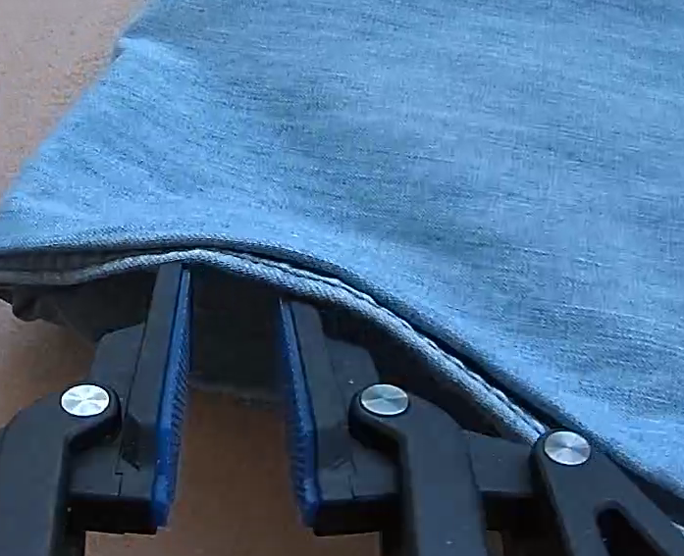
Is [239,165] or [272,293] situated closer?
[272,293]

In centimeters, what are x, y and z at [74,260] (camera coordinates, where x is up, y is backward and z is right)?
(0.2, -13.4, -6.3)

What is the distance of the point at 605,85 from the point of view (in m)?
0.16

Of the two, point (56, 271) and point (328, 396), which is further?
point (56, 271)

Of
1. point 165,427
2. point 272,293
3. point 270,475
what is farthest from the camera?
point 270,475

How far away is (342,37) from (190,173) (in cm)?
6.7

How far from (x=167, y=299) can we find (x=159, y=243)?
26 mm

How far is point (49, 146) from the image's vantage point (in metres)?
0.17

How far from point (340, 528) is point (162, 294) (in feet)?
0.17

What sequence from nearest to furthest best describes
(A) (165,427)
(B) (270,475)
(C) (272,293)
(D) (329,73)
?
1. (A) (165,427)
2. (C) (272,293)
3. (B) (270,475)
4. (D) (329,73)

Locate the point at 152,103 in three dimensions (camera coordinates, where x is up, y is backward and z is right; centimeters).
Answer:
(5.4, -17.8, -5.9)

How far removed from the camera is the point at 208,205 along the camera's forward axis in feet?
0.51

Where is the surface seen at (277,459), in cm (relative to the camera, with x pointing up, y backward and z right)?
(-4.7, -15.0, -1.5)

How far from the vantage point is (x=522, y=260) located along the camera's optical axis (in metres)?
0.14

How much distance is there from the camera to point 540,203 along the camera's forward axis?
0.486 feet

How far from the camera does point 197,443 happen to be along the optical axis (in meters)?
0.15

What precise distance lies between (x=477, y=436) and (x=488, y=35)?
13.6cm

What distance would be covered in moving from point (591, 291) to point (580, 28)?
0.296 feet

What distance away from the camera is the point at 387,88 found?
6.72 inches

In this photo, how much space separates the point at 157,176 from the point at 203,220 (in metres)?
0.03

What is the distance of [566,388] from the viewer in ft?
0.41

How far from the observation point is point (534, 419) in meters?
0.12

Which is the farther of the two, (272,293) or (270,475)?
(270,475)
